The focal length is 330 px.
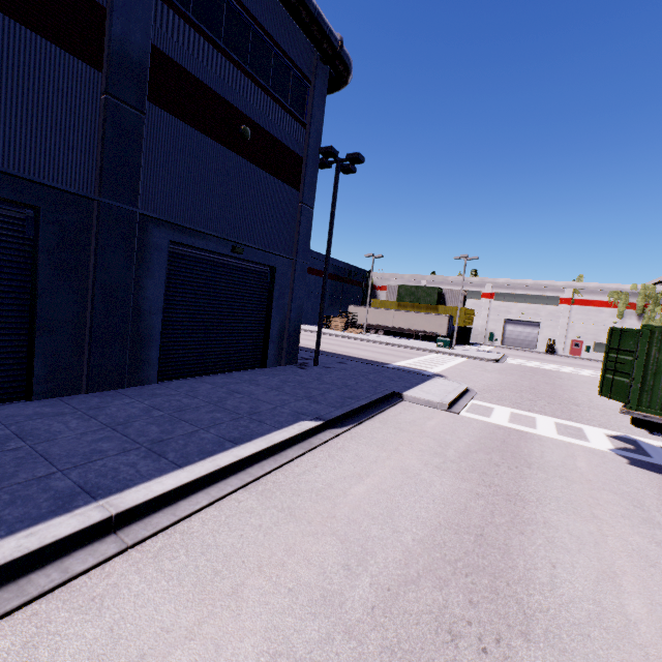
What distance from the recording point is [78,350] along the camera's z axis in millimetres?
8383

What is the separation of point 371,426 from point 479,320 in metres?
53.0

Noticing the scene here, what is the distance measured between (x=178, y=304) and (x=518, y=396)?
15346 mm

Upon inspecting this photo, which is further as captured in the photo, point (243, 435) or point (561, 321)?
point (561, 321)

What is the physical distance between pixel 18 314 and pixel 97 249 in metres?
2.24

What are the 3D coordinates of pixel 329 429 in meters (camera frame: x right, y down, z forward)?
(-0.04, 2.53, 8.48)

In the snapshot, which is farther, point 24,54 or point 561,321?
point 561,321

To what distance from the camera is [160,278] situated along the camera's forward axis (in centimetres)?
997

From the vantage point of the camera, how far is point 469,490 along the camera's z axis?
249 inches

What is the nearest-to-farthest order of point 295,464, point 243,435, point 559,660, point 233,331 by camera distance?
point 559,660
point 295,464
point 243,435
point 233,331

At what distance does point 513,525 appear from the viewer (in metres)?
5.37

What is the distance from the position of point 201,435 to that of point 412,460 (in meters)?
4.57

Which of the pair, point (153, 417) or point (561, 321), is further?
point (561, 321)

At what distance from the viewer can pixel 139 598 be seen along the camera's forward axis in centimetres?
338

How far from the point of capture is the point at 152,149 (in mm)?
9266

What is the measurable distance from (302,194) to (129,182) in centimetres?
765

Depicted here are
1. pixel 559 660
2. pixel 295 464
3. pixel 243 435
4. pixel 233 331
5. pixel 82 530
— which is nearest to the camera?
pixel 559 660

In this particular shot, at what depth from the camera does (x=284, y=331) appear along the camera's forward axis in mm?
15320

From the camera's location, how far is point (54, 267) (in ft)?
25.4

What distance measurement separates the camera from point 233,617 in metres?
3.30

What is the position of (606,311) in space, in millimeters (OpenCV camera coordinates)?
(39663, -2753, 47625)

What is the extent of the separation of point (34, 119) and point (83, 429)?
6.69 m

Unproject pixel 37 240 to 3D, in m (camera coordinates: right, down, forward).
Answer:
(-6.62, -2.04, 7.48)
